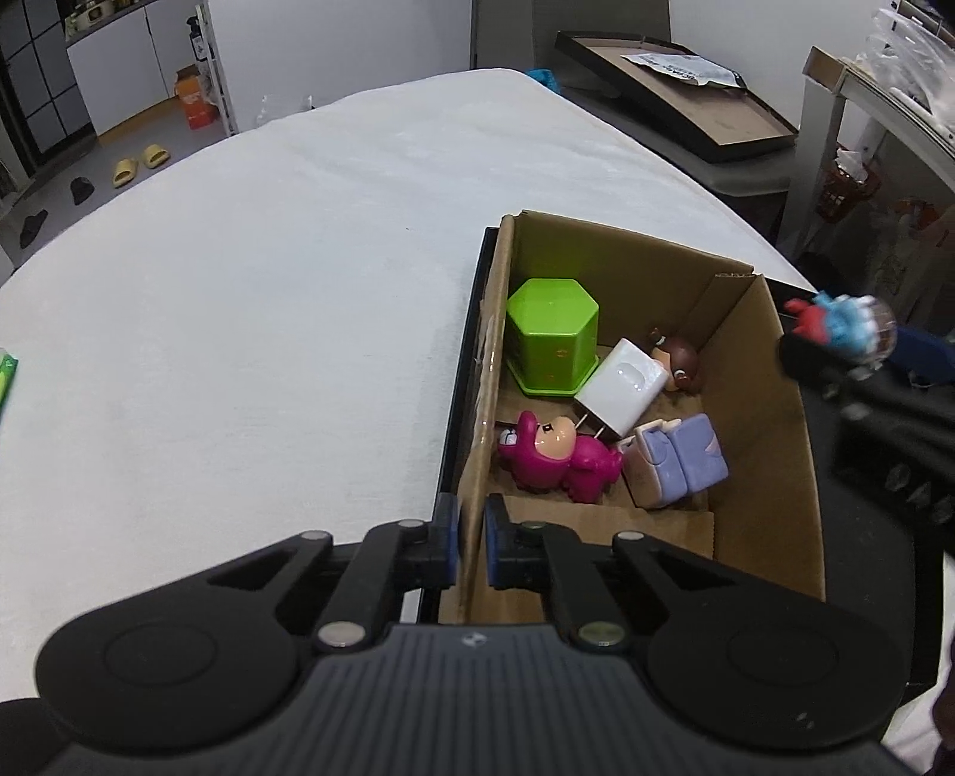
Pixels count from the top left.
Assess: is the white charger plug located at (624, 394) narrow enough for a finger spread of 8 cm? Yes.
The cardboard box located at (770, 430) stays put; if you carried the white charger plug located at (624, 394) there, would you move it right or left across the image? Right.
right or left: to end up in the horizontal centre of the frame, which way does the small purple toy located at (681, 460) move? Left.
